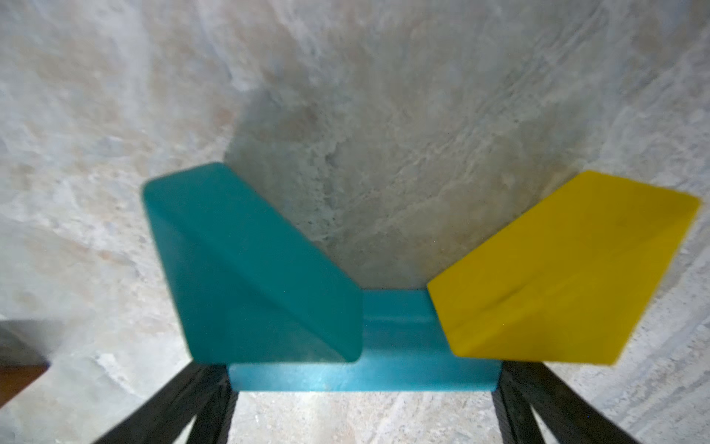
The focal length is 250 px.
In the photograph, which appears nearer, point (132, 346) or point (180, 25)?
point (180, 25)

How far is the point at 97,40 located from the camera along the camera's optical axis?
6.2 centimetres

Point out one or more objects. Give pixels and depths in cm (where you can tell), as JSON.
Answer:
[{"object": "teal cuboid", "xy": [395, 326]}, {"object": "teal wedge", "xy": [246, 265]}, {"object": "marble table", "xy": [345, 96], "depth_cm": 6.9}, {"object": "yellow wedge", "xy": [557, 276]}]

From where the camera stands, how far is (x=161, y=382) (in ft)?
0.315

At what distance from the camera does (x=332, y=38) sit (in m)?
0.065

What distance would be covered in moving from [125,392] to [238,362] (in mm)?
64

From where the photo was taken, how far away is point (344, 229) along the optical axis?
81mm

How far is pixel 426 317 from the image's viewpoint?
0.079 meters

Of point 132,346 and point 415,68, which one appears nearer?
point 415,68

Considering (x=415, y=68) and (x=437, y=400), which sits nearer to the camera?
(x=415, y=68)

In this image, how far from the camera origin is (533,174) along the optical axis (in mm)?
78

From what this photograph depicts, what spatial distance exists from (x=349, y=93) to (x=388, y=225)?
0.038 meters

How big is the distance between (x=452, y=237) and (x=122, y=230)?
10.4 cm

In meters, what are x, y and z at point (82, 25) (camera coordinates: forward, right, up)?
(0.061, -0.069, 0.044)

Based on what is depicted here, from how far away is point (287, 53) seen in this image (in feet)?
0.214

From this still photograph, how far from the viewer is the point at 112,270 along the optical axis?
0.081 metres

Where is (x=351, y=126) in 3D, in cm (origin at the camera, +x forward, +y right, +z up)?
(7.1, -0.2, 2.5)

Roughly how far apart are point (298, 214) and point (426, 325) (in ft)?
0.170
